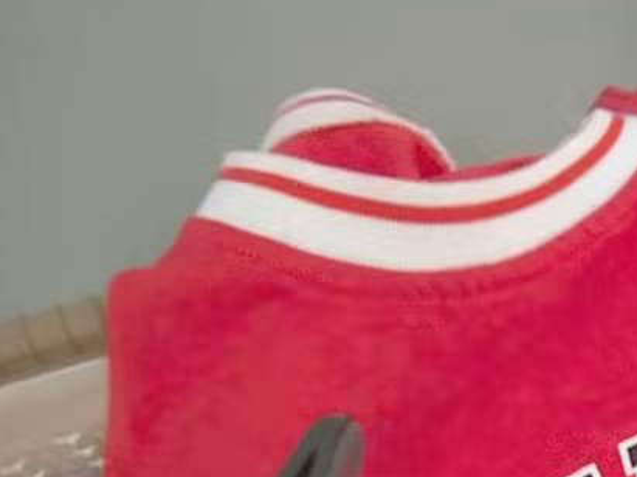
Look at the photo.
Can you tell how far point (115,216) is from the camera in mm? Answer in JSON.
Answer: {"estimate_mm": 331}
Can you measure point (115,216) to point (364,304) in mm? Answer in JSON.
Answer: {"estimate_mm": 196}
Point (468,302) or point (93,90): which one is farther away from the camera? Answer in JSON.
Answer: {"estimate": "point (93,90)"}
In this picture, how far from the camera is point (434,452) in mm? Answer in JSON.
Answer: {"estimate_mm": 166}
How far away does point (330,116) sit from the point where this was shot in mm? Answer in JSON.
Answer: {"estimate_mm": 176}
